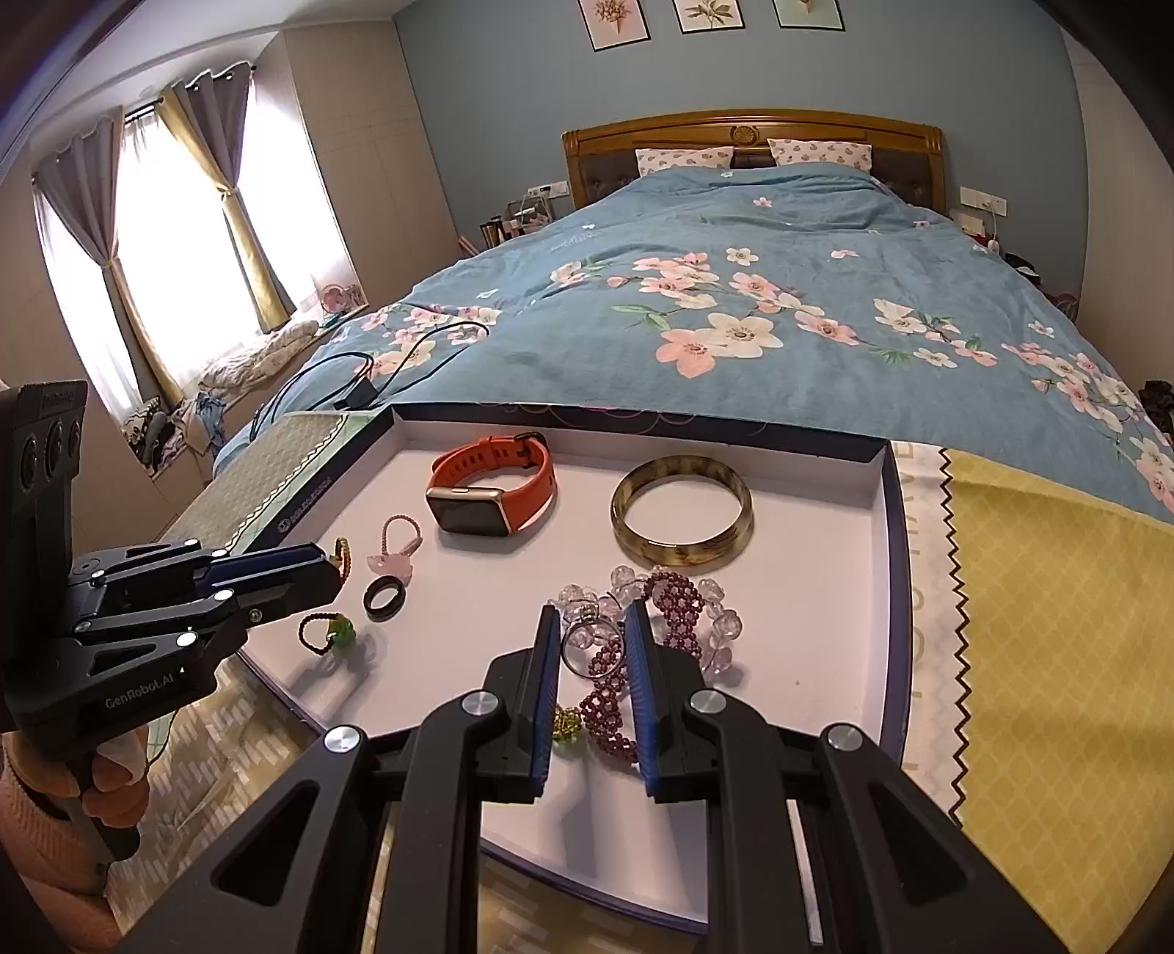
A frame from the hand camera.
> Can the hand, opened 3 centimeters, get around the orange-strapped watch?
No
